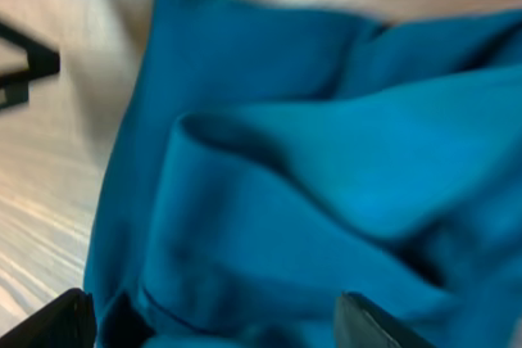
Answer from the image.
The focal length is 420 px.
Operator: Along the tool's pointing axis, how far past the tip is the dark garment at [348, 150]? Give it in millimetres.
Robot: 117 millimetres
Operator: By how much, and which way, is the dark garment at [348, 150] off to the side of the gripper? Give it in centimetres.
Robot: right: 6.5 centimetres
